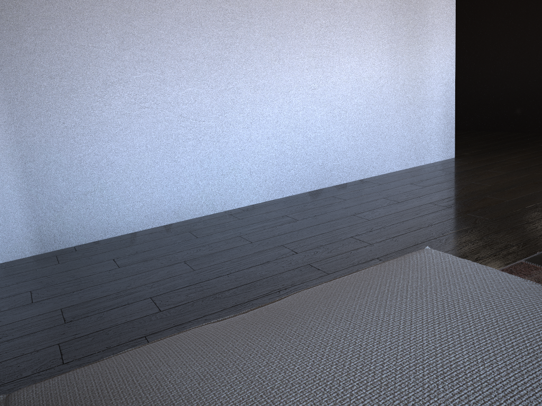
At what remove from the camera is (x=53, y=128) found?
2548mm

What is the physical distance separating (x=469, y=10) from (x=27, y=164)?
16.5 feet

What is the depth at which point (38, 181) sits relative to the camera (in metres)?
2.56

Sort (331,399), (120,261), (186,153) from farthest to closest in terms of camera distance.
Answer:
(186,153) → (120,261) → (331,399)

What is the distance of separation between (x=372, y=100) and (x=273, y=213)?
51.3 inches

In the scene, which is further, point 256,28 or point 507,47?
point 507,47

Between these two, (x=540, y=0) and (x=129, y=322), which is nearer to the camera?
(x=129, y=322)

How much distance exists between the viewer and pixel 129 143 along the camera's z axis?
109 inches

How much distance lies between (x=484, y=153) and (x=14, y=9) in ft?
12.3

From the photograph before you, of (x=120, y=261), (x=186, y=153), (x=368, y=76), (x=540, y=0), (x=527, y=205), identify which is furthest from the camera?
(x=540, y=0)

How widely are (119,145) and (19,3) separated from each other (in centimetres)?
85

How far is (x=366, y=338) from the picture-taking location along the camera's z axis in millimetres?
745

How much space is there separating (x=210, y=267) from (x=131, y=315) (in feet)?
1.61

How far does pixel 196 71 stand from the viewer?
288 centimetres

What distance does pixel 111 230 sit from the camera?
2800 millimetres

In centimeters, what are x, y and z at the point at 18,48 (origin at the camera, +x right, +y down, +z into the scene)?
(-129, -81, 240)

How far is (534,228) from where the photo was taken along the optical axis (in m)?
2.28

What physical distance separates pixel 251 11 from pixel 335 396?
2808 mm

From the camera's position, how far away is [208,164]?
119 inches

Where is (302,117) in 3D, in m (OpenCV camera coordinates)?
(0.22, -0.63, 3.31)

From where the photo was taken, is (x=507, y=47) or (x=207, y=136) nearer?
(x=207, y=136)

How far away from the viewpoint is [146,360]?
806mm

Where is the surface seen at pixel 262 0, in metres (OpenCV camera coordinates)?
(-0.06, -1.32, 3.01)
